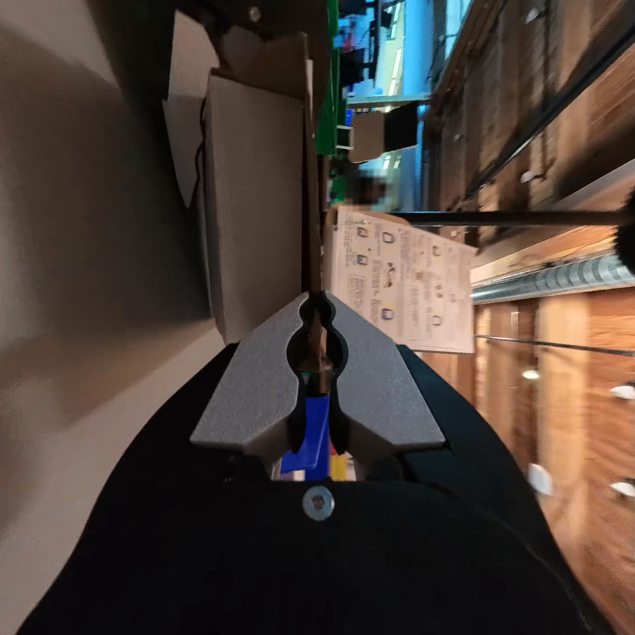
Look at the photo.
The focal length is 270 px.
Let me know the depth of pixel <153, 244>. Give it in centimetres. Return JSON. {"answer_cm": 18}
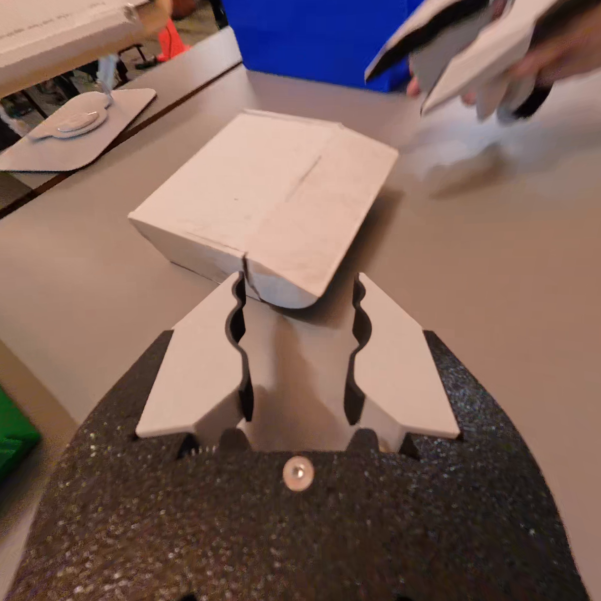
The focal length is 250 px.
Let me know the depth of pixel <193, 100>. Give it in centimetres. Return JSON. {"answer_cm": 39}
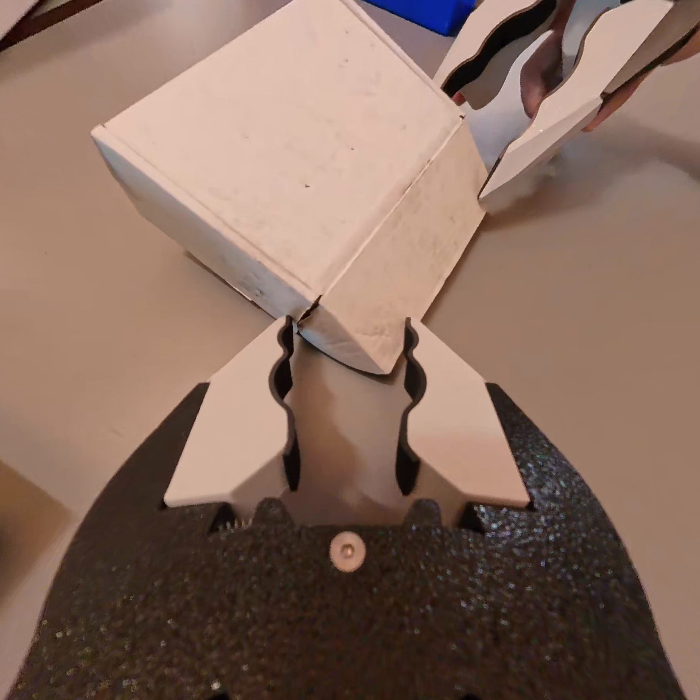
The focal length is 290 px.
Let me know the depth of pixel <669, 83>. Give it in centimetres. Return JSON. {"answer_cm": 29}
